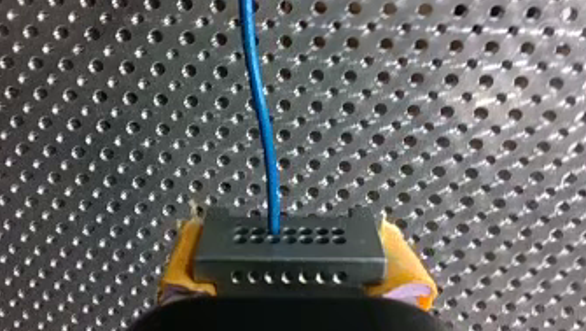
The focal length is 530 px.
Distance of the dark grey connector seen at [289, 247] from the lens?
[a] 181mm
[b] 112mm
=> b
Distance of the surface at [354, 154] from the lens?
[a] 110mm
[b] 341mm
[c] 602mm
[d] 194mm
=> b
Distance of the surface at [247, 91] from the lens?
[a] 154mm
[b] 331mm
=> b
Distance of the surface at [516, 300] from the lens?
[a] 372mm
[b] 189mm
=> a
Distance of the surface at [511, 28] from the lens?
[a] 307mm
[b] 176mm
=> a
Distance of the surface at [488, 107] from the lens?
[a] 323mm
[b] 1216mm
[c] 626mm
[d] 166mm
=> a
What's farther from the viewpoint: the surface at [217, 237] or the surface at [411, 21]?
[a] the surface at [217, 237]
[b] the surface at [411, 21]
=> b
